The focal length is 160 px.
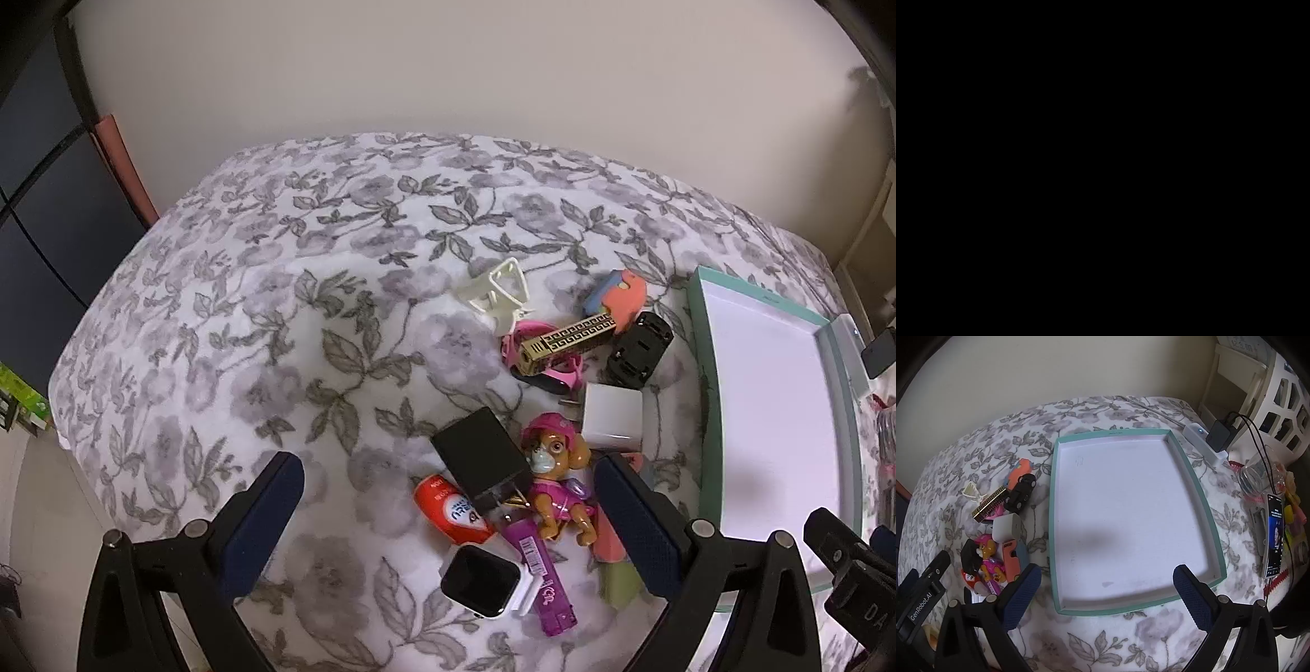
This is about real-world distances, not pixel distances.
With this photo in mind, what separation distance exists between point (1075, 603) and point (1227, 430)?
38.5 cm

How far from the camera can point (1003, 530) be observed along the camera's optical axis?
206 millimetres

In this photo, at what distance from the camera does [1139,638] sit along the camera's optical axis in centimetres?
16.7

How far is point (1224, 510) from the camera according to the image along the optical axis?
0.234 m

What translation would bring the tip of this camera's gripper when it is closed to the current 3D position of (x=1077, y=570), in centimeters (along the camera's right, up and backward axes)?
(-4.0, -3.5, -7.7)

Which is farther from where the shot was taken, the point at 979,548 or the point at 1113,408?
the point at 1113,408

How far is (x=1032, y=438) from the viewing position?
1.054 ft

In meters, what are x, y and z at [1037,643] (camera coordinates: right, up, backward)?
(-0.100, -0.184, -0.163)

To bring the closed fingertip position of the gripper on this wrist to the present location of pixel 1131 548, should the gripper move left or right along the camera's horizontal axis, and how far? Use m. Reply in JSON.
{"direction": "right", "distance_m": 0.035}

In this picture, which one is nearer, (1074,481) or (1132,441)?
(1074,481)

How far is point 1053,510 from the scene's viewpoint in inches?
8.45

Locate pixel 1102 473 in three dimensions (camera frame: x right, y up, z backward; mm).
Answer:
(-7, 77, -265)

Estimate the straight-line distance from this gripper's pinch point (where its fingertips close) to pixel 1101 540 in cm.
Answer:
9.3

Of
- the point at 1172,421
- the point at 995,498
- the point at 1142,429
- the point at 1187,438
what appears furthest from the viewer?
the point at 1172,421

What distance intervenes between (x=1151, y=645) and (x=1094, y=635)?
0.261 feet

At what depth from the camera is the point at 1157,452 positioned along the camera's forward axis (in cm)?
28.4

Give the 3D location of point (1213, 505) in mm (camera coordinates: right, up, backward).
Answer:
(191, 22, -239)

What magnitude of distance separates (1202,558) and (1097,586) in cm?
15.9

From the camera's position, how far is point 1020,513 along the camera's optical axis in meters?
0.246

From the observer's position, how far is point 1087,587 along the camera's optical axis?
19.7 cm

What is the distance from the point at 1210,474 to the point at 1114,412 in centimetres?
27.5

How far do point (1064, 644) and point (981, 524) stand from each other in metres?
0.256

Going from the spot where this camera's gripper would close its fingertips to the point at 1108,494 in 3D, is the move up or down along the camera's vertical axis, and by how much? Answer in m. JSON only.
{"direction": "up", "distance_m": 0.074}

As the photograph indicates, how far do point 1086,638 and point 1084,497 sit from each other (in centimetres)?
21.0

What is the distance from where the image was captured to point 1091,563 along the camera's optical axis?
210 millimetres

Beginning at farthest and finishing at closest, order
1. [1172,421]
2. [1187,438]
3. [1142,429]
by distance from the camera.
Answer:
[1172,421], [1187,438], [1142,429]

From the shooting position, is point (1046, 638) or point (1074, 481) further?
point (1074, 481)
